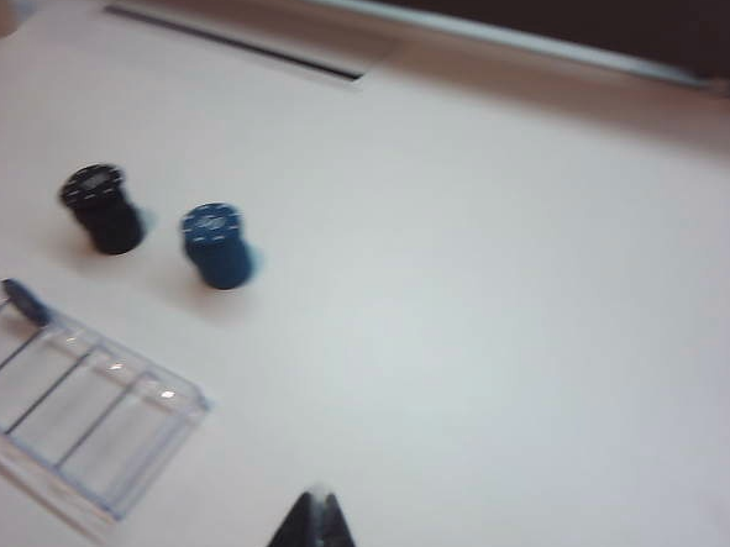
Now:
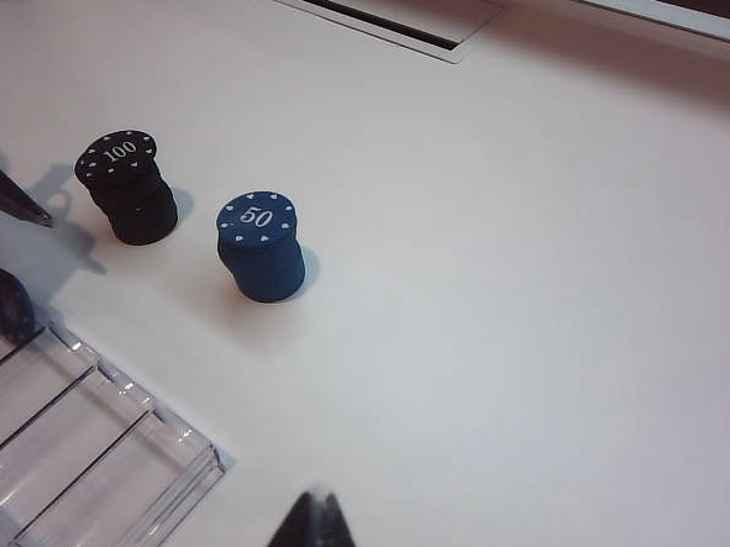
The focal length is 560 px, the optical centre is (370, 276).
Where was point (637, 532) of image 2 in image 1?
[498, 415]
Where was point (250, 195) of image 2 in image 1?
[204, 206]
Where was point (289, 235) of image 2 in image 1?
[238, 234]
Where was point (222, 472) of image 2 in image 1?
[206, 411]
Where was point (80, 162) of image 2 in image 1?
[65, 191]
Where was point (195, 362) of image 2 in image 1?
[174, 337]
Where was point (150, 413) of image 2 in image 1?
[144, 374]
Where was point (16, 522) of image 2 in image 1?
[51, 462]
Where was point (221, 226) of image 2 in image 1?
[183, 231]
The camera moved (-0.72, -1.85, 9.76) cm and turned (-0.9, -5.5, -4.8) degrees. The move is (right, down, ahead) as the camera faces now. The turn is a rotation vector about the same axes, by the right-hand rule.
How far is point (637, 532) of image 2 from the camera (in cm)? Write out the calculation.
Same point in image 1: (498, 415)
Lens distortion: small
With the camera's turn undone = (498, 415) rotated by (0.9, 5.5, 4.8) degrees = (543, 422)
Shift in y = 422 - 532 = -110 px
Pixels from centre = 422 - 276 = 146 px
Depth = (focal length × move down - pixels from centre × move ahead) / shift = (560 × (-1.85) - 146 × 9.76) / (-110) = (-1036 - 1424.96) / (-110) = -2460.96 / (-110) = 22.4 cm
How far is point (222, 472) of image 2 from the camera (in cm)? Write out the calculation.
Same point in image 1: (206, 411)
Lens distortion: small
With the camera's turn undone = (206, 411) rotated by (0.9, 5.5, 4.8) degrees = (253, 387)
Shift in y = 387 - 472 = -85 px
Pixels from centre = 387 - 276 = 111 px
Depth = (focal length × move down - pixels from centre × move ahead) / shift = (560 × (-1.85) - 111 × 9.76) / (-85) = (-1036 - 1083.36) / (-85) = -2119.36 / (-85) = 24.9 cm
